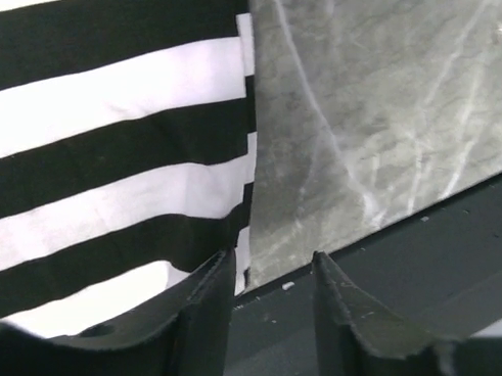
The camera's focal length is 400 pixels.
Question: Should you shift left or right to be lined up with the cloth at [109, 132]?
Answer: Left.

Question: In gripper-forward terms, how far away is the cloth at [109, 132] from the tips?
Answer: 2.5 cm.

